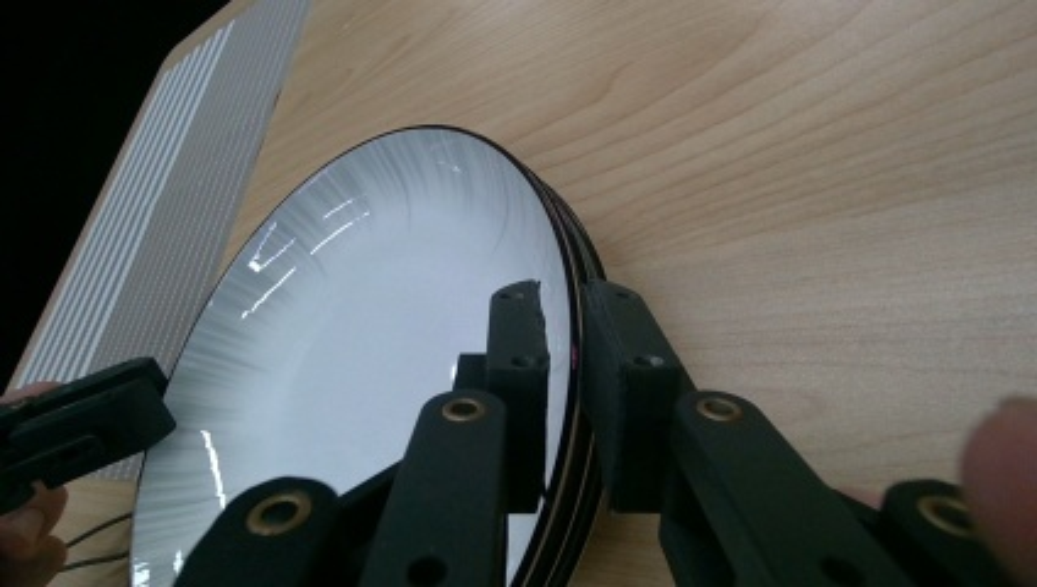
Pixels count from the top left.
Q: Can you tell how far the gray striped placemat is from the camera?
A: Approximately 15.9 in
